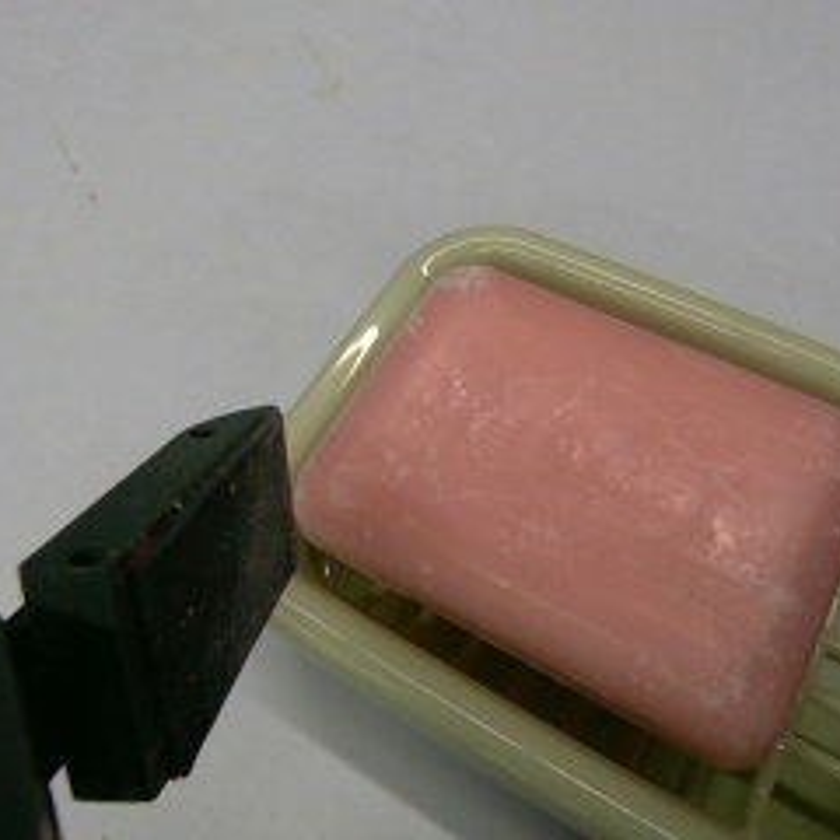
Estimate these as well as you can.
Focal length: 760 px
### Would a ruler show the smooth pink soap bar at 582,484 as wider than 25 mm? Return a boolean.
true

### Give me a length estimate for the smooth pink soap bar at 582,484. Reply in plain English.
End to end, the smooth pink soap bar at 582,484 spans about 74 mm.

